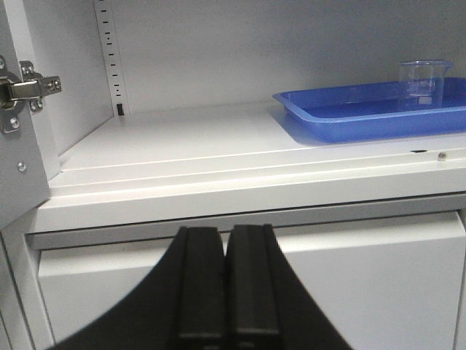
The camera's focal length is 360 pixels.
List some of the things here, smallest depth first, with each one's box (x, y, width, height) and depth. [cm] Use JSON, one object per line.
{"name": "clear glass beaker", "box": [398, 60, 55, 51], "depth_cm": 49.2}
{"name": "blue plastic tray", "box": [274, 78, 192, 64], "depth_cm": 55.9}

